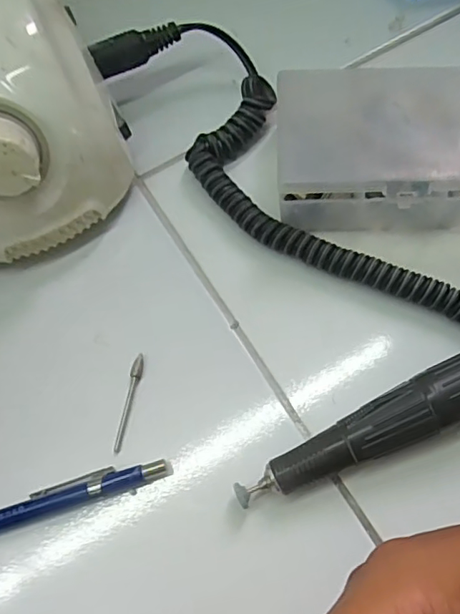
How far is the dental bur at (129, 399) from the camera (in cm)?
24.1
